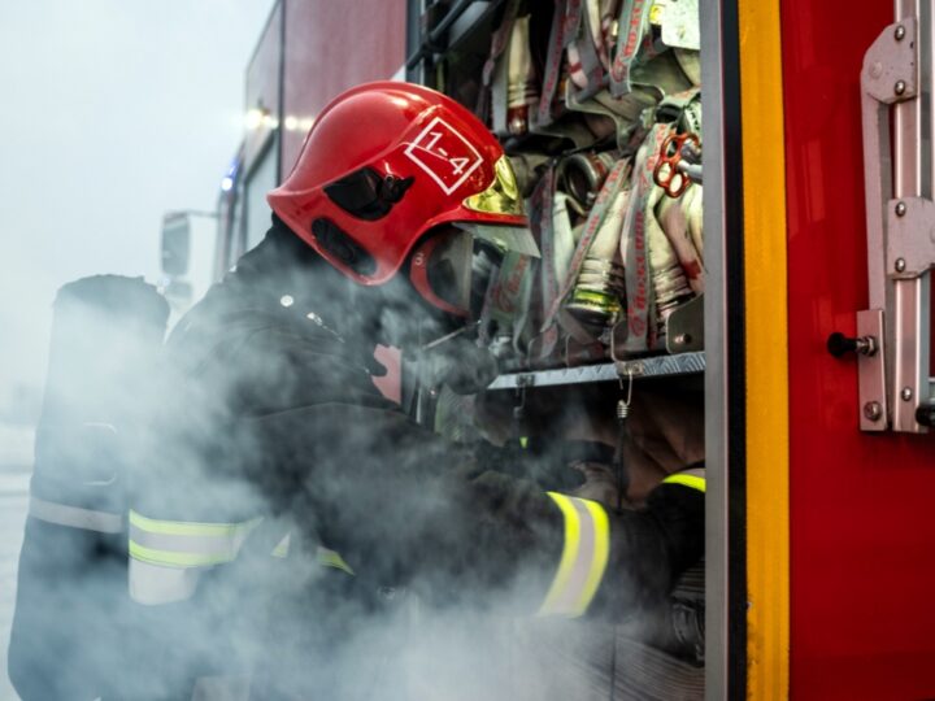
**Between the firefighter at pixel (342, 456) and the diamond plate metal shelf at pixel (607, 371), which is further from where the shot was taken? Tell me briefly.**
The diamond plate metal shelf is further away.

**What depth would a depth sensor at the camera report for the hanging hook at pixel (621, 436)? Roughly is fine. Tell me briefly.**
5 ft.

**what depth is pixel (899, 130) at
Roughly is fine. Tell me briefly.**
The depth is 4 ft.

**Is pixel (881, 52) further back in the scene than the red firefighter helmet at pixel (398, 181)? (Y/N)**
N

**closest to cam between the white square decal on helmet at pixel (444, 155) and pixel (478, 374)? Tell me briefly.**
The white square decal on helmet at pixel (444, 155) is closest.

**So how far away from us is pixel (907, 30) in this picture? Roughly is fine. Tell me briefly.**
Close to 4 ft.

